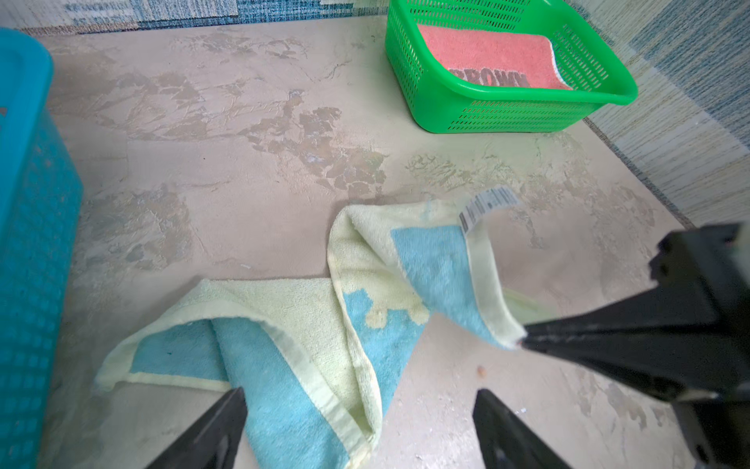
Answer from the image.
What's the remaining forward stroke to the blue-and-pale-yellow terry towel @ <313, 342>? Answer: 4.0 inches
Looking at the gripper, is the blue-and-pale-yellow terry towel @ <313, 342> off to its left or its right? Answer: Left
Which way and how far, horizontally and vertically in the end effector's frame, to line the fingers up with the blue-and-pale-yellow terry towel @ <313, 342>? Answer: Left 1.5 inches / down 4.0 inches
